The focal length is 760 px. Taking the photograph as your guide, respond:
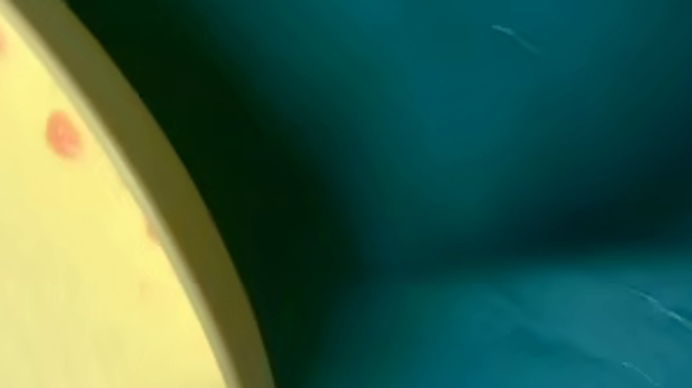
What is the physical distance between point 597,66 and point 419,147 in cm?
2.5

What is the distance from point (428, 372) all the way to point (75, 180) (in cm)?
6.3

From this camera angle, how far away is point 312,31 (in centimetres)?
10.7

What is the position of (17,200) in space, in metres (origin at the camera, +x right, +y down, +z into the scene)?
(-0.054, 0.001, 0.120)

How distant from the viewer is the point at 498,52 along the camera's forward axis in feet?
0.326

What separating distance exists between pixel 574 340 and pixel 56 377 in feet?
0.290

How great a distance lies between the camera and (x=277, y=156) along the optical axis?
0.116 meters

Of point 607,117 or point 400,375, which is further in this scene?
point 400,375

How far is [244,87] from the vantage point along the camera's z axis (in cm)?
11.4

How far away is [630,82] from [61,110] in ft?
0.252

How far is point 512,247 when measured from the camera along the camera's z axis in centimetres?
10.8

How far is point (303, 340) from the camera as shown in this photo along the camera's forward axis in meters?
0.127

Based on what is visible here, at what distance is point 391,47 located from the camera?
0.104 meters

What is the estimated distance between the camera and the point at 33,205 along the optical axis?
0.388ft

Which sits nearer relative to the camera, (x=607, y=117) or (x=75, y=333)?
(x=607, y=117)

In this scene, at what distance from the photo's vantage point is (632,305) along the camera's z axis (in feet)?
0.346

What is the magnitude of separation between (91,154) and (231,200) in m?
0.024

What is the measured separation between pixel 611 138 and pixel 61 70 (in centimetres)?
7.3

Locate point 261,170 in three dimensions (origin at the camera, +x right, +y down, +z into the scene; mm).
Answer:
(-14, -3, 118)

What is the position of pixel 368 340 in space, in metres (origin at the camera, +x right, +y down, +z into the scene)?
(0.003, 0.024, 0.123)
